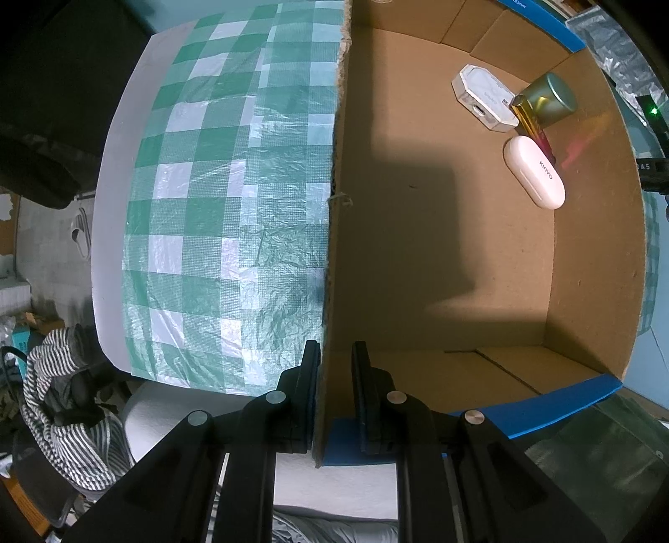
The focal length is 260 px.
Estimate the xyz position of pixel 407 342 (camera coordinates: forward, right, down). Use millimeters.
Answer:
(182, 56, 45)

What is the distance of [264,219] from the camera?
0.551 feet

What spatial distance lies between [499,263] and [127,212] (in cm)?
31.7

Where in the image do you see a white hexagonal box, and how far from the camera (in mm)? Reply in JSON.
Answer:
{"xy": [483, 97], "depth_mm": 143}

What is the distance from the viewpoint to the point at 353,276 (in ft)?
0.574

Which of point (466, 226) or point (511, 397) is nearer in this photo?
point (511, 397)

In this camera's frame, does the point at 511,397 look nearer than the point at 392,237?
Yes

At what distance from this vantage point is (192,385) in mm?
179

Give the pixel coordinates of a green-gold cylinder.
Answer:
[547, 97]

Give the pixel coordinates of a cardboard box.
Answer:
(334, 233)

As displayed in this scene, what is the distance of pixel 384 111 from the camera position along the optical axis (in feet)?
0.534

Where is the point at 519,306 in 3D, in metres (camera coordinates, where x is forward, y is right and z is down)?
(0.183, 0.165, 0.022)

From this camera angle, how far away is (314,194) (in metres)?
0.167

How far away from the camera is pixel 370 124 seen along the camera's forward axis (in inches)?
6.45

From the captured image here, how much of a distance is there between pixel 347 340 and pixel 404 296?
5.1 cm

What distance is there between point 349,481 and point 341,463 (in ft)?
1.619

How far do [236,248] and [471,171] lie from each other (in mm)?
190

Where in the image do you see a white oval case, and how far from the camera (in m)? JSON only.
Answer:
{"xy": [534, 172], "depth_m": 0.147}

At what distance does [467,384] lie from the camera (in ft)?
0.424

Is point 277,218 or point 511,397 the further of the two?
point 277,218

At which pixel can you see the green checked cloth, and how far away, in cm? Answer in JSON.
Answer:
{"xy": [217, 208], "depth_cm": 16.6}

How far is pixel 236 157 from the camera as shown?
0.162 meters
